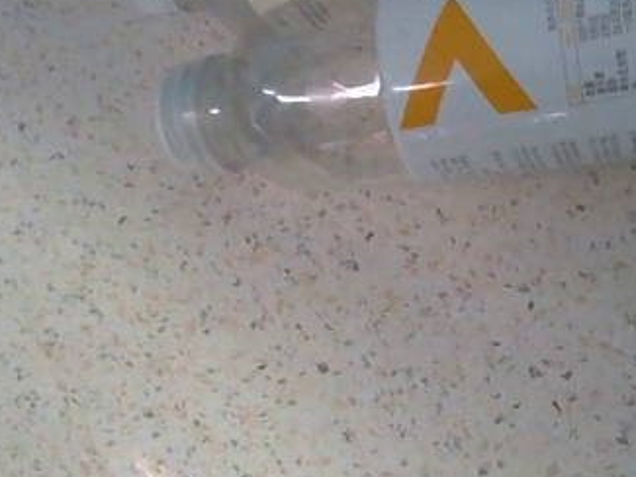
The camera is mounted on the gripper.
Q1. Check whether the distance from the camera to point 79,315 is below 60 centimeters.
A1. yes

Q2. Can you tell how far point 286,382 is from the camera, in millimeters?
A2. 269 millimeters

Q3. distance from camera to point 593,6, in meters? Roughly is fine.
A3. 0.19 meters

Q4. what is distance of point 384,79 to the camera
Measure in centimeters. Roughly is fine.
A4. 21 centimeters

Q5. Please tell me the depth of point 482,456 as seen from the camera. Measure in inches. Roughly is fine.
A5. 9 inches

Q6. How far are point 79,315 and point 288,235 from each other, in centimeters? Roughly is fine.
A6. 9 centimeters

